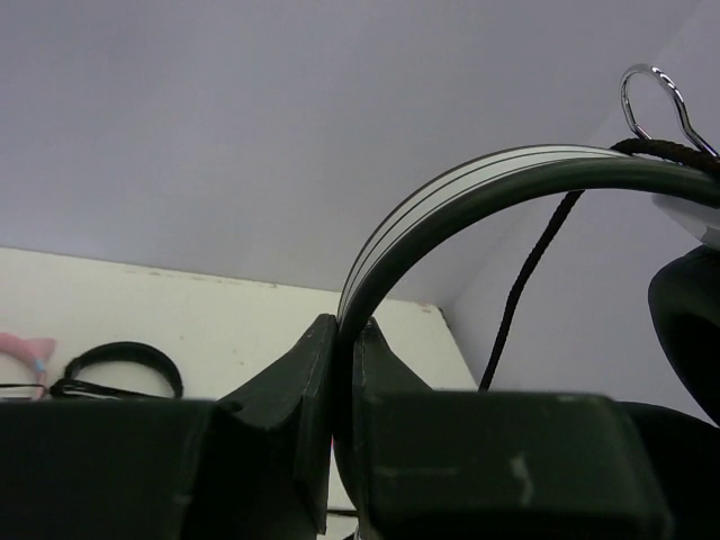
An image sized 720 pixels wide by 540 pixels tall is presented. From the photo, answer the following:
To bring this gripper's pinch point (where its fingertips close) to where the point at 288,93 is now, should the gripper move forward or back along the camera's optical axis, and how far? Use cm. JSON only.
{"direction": "forward", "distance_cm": 51.2}

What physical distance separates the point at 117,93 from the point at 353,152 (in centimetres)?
36.4

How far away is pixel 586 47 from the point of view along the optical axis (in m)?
0.746

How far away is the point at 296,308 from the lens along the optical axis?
0.906 meters

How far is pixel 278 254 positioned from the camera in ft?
2.889

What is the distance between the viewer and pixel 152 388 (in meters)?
0.644

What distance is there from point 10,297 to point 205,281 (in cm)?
29.8

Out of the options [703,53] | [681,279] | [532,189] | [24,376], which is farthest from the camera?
[703,53]

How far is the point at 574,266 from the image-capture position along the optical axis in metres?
0.885

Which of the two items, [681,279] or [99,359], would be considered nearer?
[681,279]

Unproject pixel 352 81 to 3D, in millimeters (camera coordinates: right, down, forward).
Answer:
(-16, -299, 676)

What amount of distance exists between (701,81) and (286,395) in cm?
91.1

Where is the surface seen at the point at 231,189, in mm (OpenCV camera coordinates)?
(-225, -147, 749)

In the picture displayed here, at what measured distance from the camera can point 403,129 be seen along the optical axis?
0.760m

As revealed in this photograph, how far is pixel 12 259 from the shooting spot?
69.1 cm

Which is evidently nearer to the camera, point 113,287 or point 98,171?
point 98,171

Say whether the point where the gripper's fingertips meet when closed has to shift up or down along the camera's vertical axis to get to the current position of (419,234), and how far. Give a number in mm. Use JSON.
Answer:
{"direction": "up", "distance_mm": 27}

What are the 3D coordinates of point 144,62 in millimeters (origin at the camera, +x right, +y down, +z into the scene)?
(-291, -284, 579)

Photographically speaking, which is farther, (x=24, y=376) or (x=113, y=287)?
(x=113, y=287)

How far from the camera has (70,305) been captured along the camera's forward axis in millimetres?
680

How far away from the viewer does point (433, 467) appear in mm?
32

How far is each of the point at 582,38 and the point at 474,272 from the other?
546 millimetres

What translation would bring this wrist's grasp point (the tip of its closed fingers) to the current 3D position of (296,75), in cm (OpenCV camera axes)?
(-9.3, -31.1, 49.6)

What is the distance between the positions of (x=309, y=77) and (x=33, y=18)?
0.340m

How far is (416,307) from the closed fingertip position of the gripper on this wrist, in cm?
96.5

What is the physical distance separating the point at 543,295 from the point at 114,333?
81.6 centimetres

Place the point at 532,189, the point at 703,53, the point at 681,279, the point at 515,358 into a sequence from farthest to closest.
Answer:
the point at 515,358, the point at 703,53, the point at 681,279, the point at 532,189
